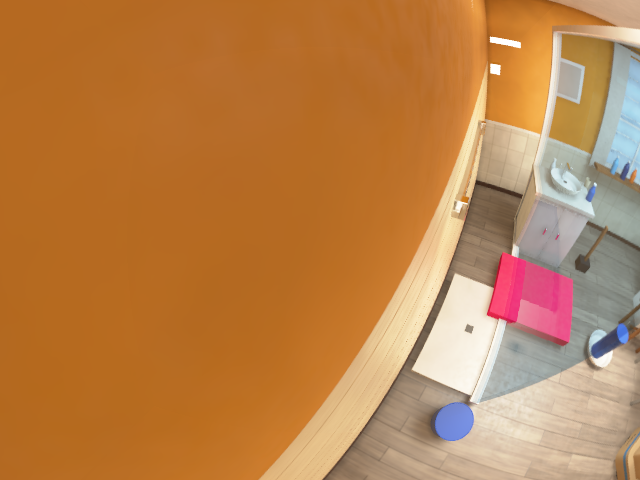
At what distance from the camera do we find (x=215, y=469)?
0.124m

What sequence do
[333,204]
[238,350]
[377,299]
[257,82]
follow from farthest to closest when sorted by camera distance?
[377,299] → [333,204] → [238,350] → [257,82]

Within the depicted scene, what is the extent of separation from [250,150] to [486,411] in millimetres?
2198

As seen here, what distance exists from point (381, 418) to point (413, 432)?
0.277 m

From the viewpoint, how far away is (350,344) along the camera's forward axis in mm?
265

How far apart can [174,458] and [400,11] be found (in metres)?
0.358

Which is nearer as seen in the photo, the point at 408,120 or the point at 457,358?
the point at 408,120

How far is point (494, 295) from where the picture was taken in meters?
1.732

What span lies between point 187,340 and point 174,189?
0.200ft

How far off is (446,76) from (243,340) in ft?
1.378

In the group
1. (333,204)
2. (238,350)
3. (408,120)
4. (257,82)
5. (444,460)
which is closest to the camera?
(257,82)

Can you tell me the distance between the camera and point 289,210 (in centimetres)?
11.3

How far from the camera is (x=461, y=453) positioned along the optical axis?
3.576ft

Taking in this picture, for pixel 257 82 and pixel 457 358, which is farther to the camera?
pixel 457 358

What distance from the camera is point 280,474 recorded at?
10.67 inches

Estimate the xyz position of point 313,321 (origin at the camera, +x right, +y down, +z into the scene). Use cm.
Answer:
(-0.5, 5.8, 16.9)

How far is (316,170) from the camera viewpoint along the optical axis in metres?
0.119

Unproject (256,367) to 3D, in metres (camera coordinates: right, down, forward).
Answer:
(-0.038, 0.076, 0.130)

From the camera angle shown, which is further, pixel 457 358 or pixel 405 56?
pixel 457 358

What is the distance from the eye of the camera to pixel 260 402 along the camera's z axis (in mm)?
147

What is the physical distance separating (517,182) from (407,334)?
2.988 metres

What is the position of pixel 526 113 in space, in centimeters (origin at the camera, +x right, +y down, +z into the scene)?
(231.3, -141.7, 179.7)

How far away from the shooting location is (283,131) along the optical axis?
94mm
